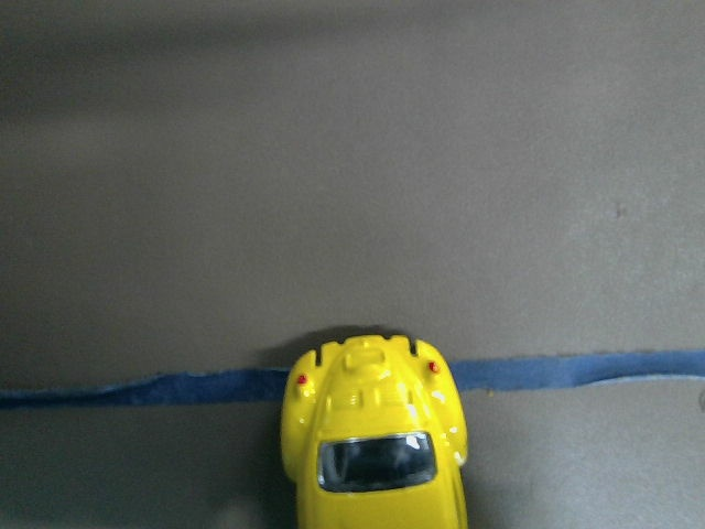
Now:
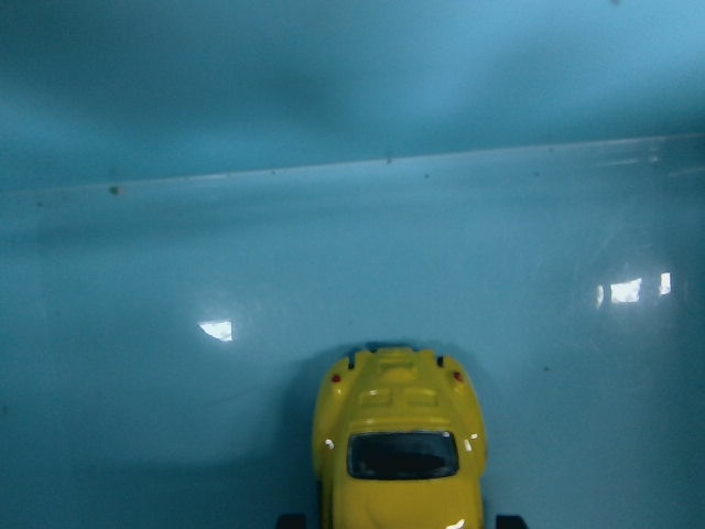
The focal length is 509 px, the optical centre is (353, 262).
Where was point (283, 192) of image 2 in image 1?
out of view
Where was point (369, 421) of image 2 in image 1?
moved
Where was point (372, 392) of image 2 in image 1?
moved
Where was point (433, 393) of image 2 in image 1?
moved
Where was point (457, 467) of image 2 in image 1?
moved
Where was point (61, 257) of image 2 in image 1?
out of view
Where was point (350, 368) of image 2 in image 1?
moved
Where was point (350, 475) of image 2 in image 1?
moved
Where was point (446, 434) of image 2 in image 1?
moved
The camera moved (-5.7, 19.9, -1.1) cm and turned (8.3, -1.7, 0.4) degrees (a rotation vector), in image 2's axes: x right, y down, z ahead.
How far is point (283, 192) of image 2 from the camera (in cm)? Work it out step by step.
In image 1: out of view, so can't triangulate
Depth by eye ≈ 15.6 cm
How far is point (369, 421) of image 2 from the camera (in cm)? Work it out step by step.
In image 1: it moved, so can't triangulate
Depth by eye ≈ 12.3 cm
